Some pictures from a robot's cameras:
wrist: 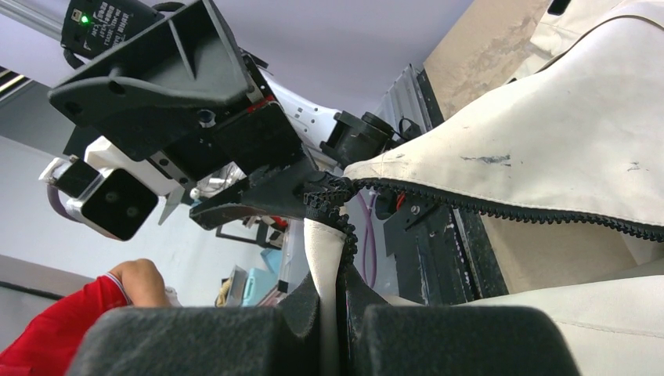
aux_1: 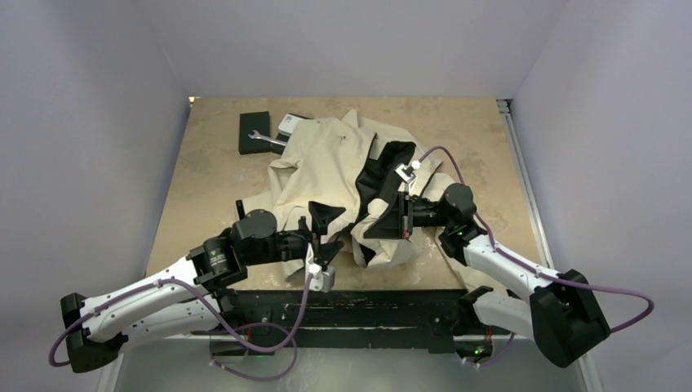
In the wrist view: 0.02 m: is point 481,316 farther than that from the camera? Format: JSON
{"value": true}
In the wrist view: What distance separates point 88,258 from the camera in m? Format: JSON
{"value_m": 2.341}
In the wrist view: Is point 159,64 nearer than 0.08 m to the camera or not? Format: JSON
{"value": false}
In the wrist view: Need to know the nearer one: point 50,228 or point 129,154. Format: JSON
{"value": "point 129,154"}
